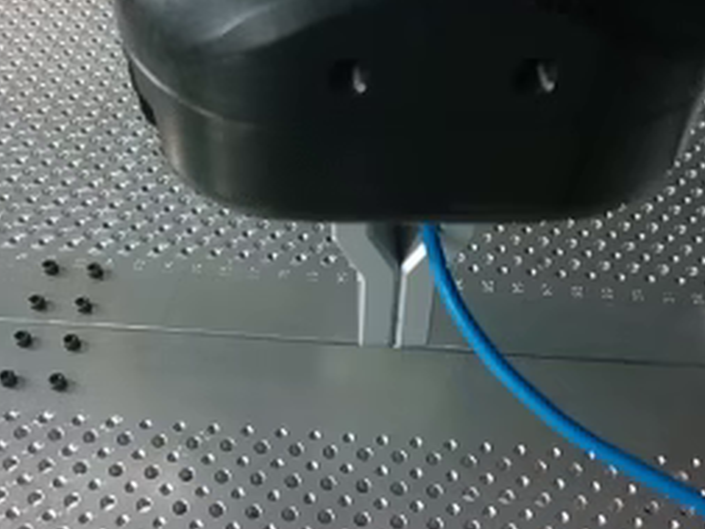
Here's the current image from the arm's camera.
the spot at (494, 444) depth from viewpoint:
49.5 cm
the spot at (232, 516) depth estimate:
45.8 cm
sensor-to-spot at (352, 519) distance:
46.0 cm
Euclidean distance the spot at (505, 421) to the spot at (352, 519):
11.2 cm
